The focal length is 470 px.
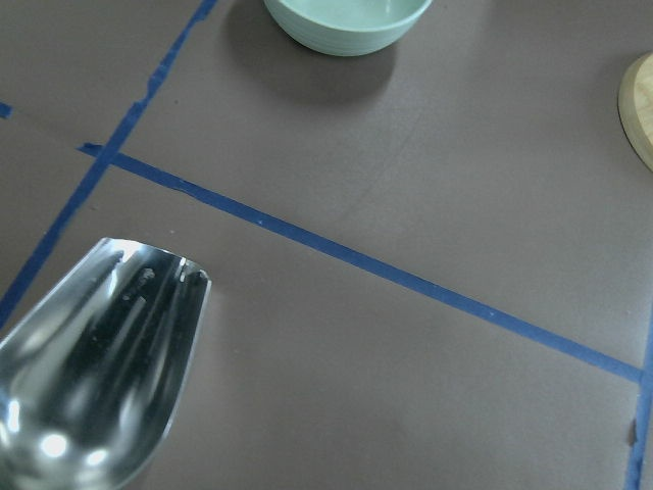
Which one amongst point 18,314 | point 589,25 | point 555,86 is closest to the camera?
point 18,314

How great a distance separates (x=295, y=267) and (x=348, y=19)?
209 mm

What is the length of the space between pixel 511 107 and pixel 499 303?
16.3 centimetres

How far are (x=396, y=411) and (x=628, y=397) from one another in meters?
0.164

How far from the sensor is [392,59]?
379mm

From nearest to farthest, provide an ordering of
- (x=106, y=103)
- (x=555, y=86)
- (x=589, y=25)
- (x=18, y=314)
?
1. (x=18, y=314)
2. (x=106, y=103)
3. (x=555, y=86)
4. (x=589, y=25)

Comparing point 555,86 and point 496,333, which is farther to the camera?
point 555,86

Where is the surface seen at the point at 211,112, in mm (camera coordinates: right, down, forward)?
(-84, -95, 341)

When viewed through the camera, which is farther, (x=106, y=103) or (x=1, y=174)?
(x=106, y=103)

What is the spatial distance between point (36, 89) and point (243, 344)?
229mm

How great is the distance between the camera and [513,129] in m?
0.376

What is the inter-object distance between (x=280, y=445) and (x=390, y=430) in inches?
2.69

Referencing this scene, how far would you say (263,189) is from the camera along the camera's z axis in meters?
0.329

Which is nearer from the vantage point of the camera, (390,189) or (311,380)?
(311,380)

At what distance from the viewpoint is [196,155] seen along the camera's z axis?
32.9 centimetres

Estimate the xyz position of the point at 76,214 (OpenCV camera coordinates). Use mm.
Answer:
(-163, -18, 305)

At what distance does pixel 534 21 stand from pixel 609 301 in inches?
9.82

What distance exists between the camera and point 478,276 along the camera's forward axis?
0.333 meters

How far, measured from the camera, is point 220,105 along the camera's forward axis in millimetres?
344

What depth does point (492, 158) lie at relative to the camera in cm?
36.4

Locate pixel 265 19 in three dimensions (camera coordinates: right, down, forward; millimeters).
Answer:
(-49, -177, 374)

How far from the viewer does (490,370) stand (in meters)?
0.314

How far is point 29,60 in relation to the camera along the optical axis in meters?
0.333
